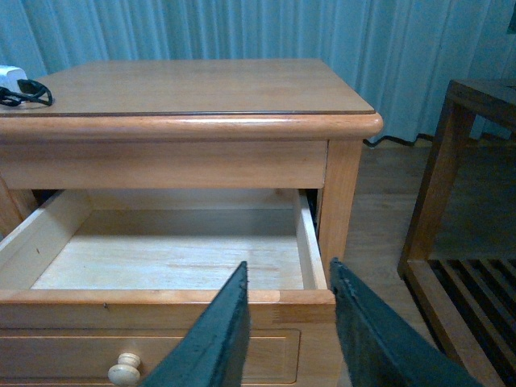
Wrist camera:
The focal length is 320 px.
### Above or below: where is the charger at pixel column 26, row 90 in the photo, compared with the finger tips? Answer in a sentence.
The charger at pixel column 26, row 90 appears above the finger tips in the photo.

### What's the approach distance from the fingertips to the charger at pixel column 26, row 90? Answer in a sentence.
The axial distance from the jaws to the charger at pixel column 26, row 90 is 28.1 cm.

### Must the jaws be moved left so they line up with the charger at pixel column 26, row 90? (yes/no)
yes

